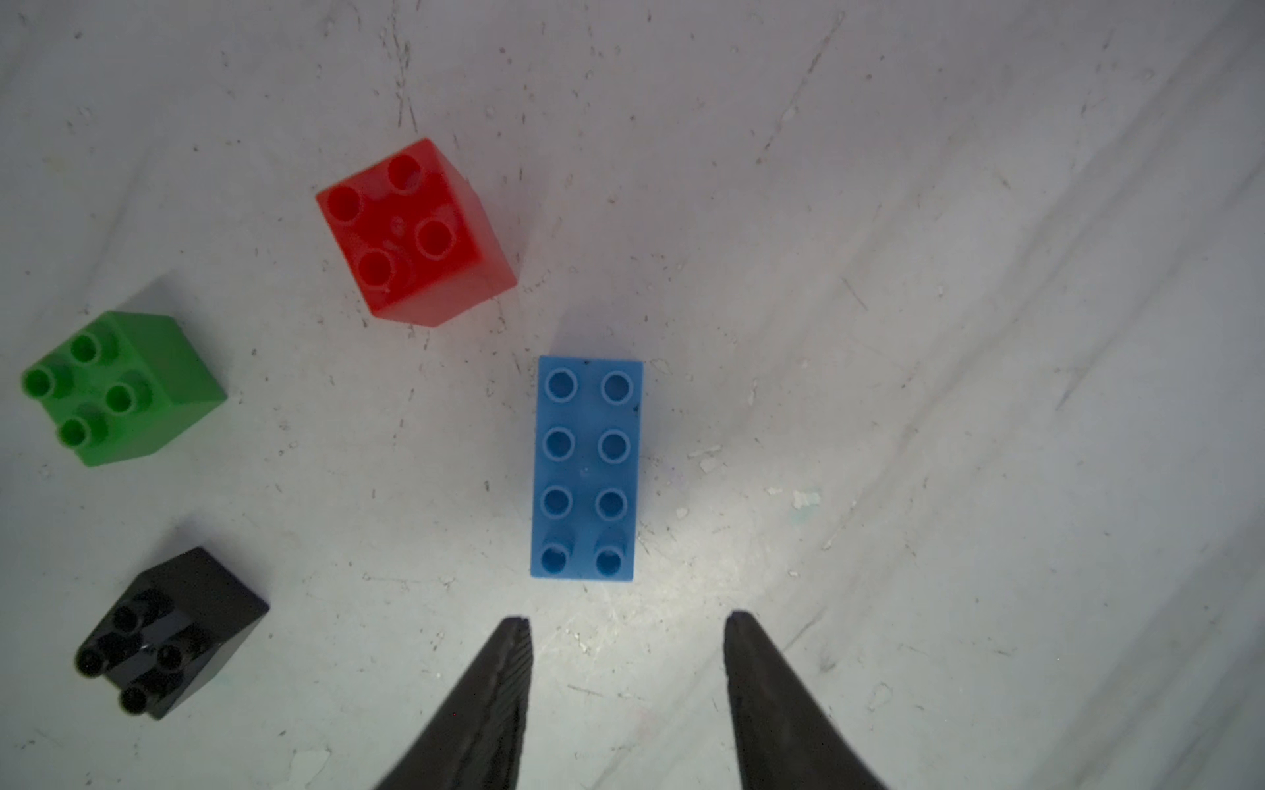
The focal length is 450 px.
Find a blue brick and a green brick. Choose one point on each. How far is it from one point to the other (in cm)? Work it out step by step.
Blue brick: at (590, 390), depth ≈ 13.5 cm
Green brick: at (125, 385), depth ≈ 12.9 cm
Offset across the image ≈ 13.5 cm
Depth offset = 13.5 − 12.9 = 0.6 cm
Total distance = √(offset across the image² + depth offset²) = √(13.5² + 0.6²) = 13.5 cm
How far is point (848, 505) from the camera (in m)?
0.157
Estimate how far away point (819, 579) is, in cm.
15.8
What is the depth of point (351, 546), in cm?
15.5
